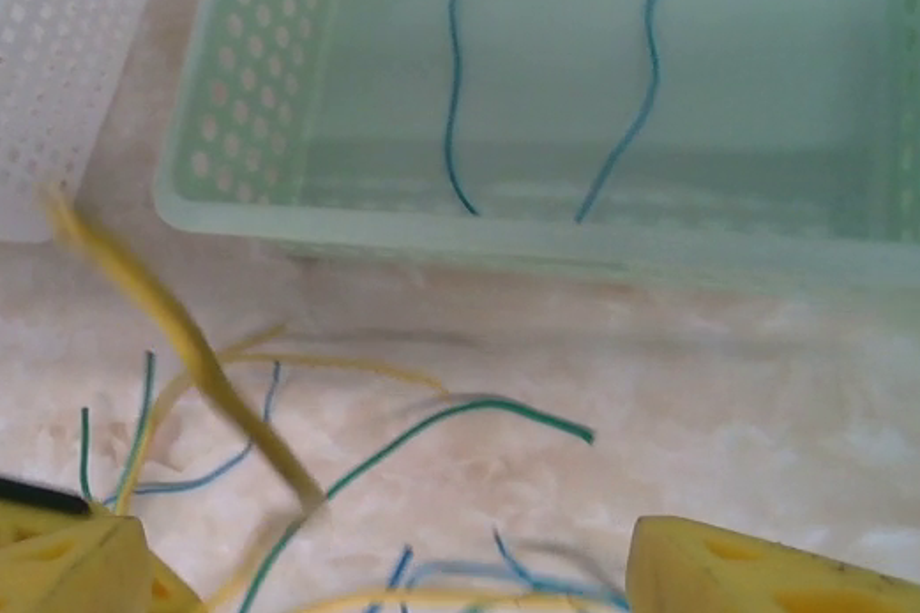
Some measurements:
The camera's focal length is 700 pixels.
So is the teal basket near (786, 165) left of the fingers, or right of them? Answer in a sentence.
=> To bring the tool in line with the teal basket near (786, 165), nudge it right.
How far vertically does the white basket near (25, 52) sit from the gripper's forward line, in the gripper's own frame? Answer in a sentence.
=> In end-effector coordinates, the vertical delta from the gripper's pointing axis to the white basket near (25, 52) is 3.6cm up.
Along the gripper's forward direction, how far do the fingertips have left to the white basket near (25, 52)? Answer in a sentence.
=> Moving straight along its axis, the tool tip reaches the level of the white basket near (25, 52) after 23.5cm.
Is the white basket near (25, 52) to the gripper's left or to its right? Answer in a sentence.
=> To bring the tool in line with the white basket near (25, 52), nudge it left.
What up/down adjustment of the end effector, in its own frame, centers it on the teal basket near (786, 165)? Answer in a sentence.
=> Relative to where the jaws point in the wrist view, the teal basket near (786, 165) is 0.2cm up.
